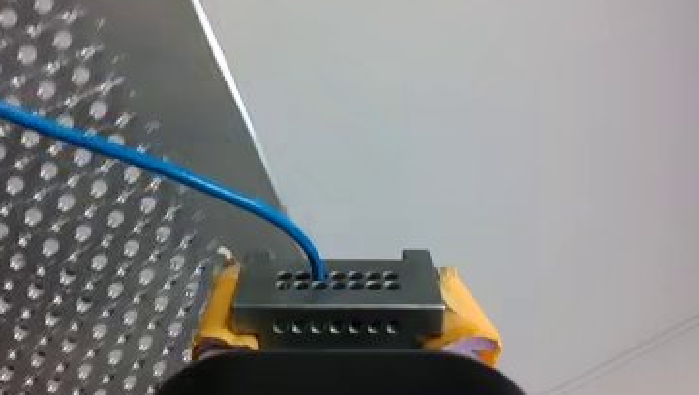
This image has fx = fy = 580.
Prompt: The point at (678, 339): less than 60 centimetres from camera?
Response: no

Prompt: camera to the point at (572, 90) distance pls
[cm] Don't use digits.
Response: one hundred twelve centimetres

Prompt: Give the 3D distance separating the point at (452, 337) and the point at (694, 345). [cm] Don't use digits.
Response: one hundred thirty-eight centimetres

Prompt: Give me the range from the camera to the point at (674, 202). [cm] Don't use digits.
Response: one hundred twenty-four centimetres

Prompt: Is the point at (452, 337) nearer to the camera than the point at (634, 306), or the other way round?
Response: the point at (452, 337)

